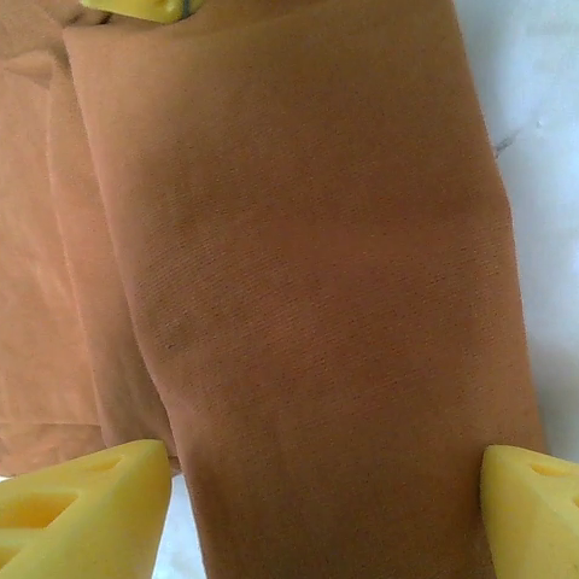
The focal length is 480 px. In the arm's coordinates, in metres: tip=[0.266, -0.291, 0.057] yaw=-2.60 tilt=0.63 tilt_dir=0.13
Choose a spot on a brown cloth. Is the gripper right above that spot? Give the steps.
Brown cloth: at (228, 246)
Going straight down, the gripper lands at: (325, 466)
Gap right in the picture ≈ -0.024 m
Gap up in the picture ≈ 0.042 m
Picture right, in the arm's axes = (cos(yaw), sin(yaw)) = (cos(-2.60), sin(-2.60)) = (-0.857, -0.516)
Picture up, in the arm's axes = (-sin(yaw), cos(yaw)) = (0.516, -0.857)
Move = gap right × picture right + gap up × picture up = -0.024 × (-0.857, -0.516) + 0.042 × (0.516, -0.857) = (0.042, -0.024) m
Target = tip + move = (0.266, -0.291) + (0.042, -0.024) = (0.308, -0.315) m
Length of the move = √(0.042² + (-0.024)²) = 0.048 m
Lined up (within 0.02 m)? 0.048 ≥ 0.02, so no
